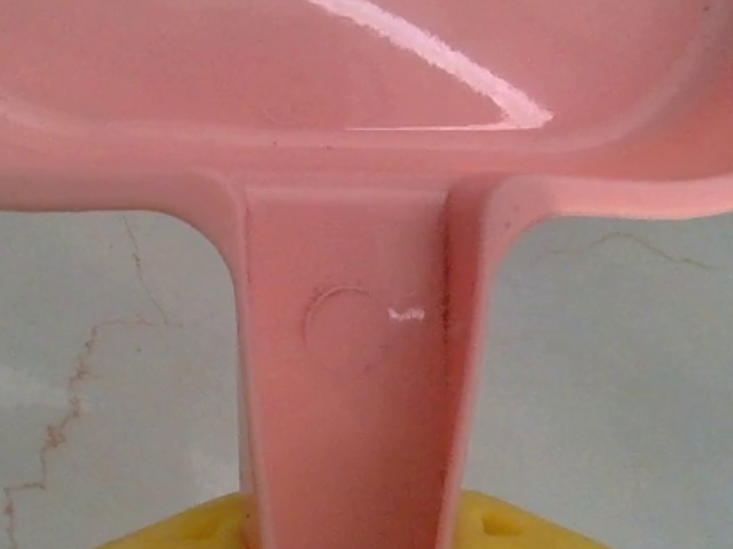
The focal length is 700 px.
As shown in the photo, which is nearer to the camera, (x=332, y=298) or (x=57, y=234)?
(x=332, y=298)

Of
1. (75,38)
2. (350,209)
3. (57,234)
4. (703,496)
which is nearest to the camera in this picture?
(350,209)

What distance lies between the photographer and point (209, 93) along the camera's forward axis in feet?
0.312

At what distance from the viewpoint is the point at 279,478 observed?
7.5cm

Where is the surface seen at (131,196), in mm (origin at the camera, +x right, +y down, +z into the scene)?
(-22, -7, 64)

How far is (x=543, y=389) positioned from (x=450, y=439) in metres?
0.244

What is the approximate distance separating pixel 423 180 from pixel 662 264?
0.341m

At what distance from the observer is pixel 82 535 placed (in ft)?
0.695

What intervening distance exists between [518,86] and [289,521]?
2.61 inches

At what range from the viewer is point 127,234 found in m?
0.266

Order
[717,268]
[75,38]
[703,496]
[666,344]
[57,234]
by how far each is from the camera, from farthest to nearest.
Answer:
[717,268], [666,344], [703,496], [57,234], [75,38]

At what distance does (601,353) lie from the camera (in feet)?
1.089

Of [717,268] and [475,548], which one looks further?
[717,268]

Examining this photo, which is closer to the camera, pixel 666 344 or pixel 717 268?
pixel 666 344

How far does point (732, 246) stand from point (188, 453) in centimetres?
33.3

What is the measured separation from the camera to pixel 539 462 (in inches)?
11.41

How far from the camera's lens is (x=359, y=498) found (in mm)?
76

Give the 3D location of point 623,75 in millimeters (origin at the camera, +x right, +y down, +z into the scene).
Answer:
(37, -29, 103)

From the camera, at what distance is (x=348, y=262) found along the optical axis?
0.236ft

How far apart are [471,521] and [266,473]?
26 mm

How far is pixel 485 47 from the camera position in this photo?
9.9 cm

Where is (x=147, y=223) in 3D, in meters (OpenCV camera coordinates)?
(-0.086, -0.020, 0.271)

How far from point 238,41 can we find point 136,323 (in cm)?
17.6
